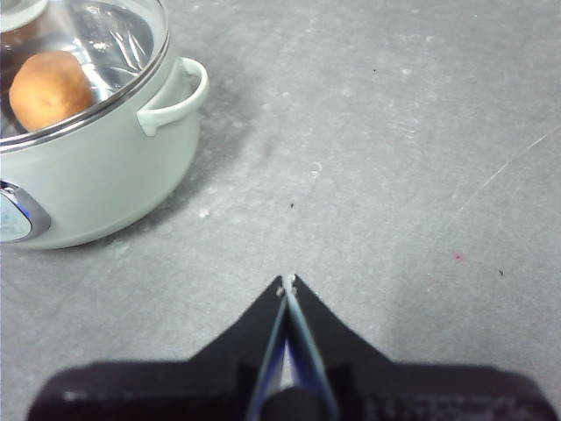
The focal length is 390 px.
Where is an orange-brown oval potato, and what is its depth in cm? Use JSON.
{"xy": [49, 91], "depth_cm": 33.4}
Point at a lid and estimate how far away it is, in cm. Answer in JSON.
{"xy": [116, 39], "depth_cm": 39.1}
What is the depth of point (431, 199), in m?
0.390
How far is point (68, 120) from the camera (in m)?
0.261
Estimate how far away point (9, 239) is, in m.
0.300
